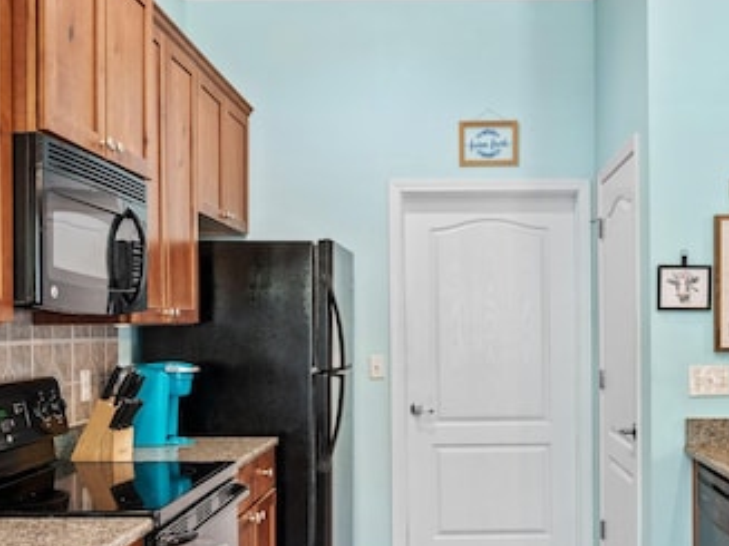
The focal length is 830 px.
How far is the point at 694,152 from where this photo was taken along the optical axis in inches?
114

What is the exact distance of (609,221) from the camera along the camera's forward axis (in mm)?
3688

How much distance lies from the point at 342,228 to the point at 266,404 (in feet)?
3.81

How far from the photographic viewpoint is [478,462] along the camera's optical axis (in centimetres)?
416

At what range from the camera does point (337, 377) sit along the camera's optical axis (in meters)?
3.58

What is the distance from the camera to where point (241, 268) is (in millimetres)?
3403

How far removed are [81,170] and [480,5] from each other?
8.52 feet

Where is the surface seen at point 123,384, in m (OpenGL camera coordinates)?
(-0.77, -0.37, -2.80)

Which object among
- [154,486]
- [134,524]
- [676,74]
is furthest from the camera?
[676,74]

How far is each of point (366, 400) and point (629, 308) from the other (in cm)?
146

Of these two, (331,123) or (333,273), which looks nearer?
(333,273)

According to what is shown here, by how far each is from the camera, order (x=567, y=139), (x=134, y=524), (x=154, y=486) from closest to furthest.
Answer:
(x=134, y=524) < (x=154, y=486) < (x=567, y=139)

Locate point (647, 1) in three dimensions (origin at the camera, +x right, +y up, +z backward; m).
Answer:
(1.02, 0.97, -2.97)

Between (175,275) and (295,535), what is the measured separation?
1.14 m

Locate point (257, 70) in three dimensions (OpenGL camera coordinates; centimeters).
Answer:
(-51, 99, -429)

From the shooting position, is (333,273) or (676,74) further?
(333,273)

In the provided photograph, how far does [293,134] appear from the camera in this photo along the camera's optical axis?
4237 millimetres

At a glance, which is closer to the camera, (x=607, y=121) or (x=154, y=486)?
(x=154, y=486)

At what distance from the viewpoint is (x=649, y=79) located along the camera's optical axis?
2936mm

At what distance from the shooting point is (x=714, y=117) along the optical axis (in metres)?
2.90

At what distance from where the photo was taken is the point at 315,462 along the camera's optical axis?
11.0ft

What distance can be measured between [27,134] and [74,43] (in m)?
0.34

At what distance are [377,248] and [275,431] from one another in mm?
1195
